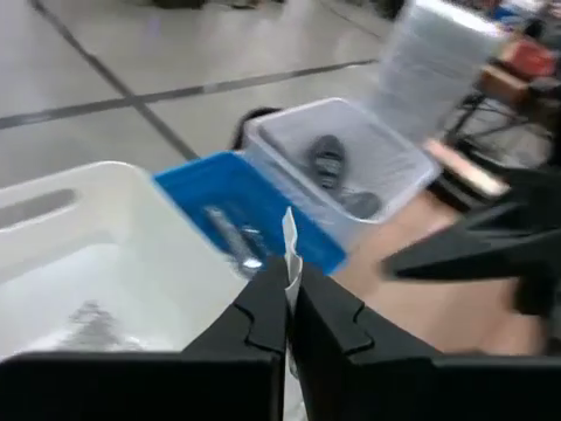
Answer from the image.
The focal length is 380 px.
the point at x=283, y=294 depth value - 3.2 inches
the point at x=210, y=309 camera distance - 10.1 inches
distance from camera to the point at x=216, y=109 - 86.6 inches
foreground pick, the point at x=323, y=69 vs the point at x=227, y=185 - the point at x=227, y=185
